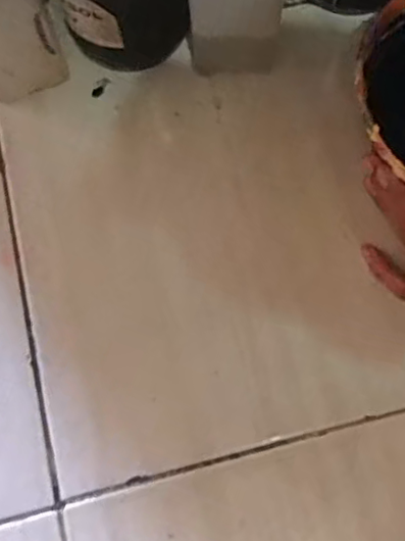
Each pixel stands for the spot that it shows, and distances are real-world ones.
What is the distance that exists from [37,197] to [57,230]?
0.031m

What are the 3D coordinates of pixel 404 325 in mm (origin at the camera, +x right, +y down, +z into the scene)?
(137, 35, 438)

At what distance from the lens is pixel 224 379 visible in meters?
0.437

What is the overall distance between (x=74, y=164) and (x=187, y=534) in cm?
26.1

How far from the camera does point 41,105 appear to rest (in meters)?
0.480

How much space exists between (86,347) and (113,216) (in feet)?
0.305

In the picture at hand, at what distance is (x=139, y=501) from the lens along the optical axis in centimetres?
42.4

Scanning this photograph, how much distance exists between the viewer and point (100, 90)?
0.483 m

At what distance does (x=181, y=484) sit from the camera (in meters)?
0.425

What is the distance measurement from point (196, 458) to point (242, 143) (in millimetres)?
220

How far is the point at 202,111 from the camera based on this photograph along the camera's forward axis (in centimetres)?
47.4

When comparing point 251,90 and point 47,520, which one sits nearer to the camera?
point 47,520

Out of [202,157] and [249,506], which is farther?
[202,157]

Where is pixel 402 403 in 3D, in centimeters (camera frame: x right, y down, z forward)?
(13.1, 8.5, 42.9)

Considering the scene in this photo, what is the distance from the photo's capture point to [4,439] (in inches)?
17.13

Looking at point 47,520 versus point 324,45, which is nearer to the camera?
point 47,520

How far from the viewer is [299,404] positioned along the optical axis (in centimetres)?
43.3

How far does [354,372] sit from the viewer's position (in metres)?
0.433

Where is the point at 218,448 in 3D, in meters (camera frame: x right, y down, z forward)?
(0.011, 0.113, 0.429)

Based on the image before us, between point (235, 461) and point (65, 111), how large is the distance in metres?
0.280

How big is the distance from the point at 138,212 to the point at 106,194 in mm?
28
